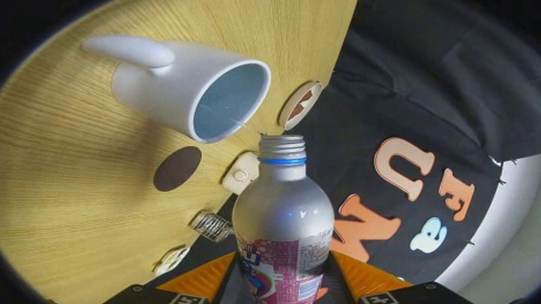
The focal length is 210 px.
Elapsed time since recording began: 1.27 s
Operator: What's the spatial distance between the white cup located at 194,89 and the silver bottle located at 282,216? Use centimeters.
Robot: 9.2cm
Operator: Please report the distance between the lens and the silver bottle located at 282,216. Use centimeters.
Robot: Around 10.2cm.
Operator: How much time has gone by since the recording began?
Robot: 1.27 seconds have gone by since the recording began.
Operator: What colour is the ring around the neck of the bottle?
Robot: Bright blue
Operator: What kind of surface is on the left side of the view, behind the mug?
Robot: It is a light-coloured wooden surface with visible grain.
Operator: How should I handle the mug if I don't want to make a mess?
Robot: Hold the handle and tip it slowly
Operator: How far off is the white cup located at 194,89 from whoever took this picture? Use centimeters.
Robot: The white cup located at 194,89 sits about 10.6cm away.
